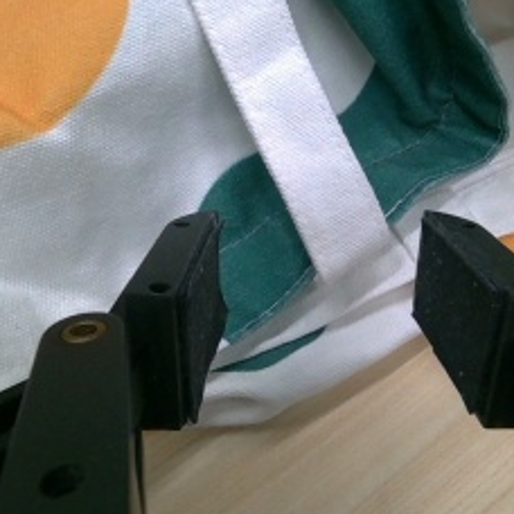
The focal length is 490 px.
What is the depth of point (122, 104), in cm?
12.0
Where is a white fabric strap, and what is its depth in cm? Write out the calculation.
Position in the image: (240, 7)
Edges: (254, 132), (326, 99)
Size in the image = √((326 − 254)² + (132 − 99)²) = 79 px
True size ≈ 2.2 cm
Depth = focal length × true size / size in the image = 490 × 2.2 / 79 = 13.6 cm
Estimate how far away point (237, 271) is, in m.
0.140
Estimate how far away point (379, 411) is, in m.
0.145
